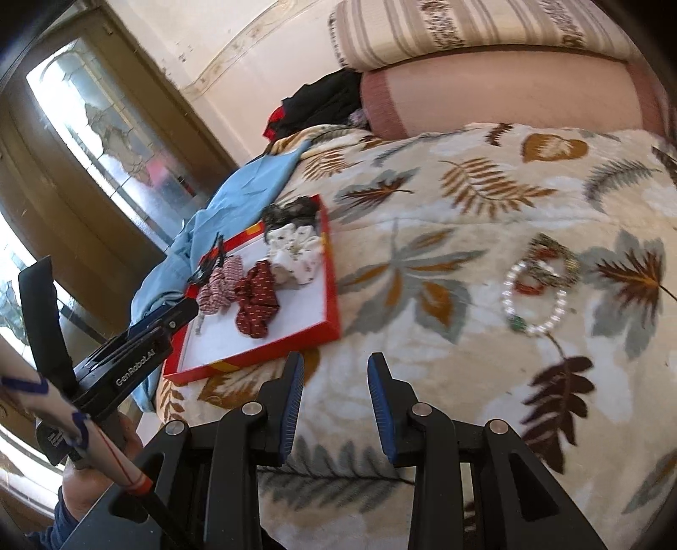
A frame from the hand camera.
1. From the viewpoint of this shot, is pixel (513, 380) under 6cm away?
no
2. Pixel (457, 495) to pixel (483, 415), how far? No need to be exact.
13cm
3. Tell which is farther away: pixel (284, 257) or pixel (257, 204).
pixel (257, 204)
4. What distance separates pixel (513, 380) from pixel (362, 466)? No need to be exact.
13cm
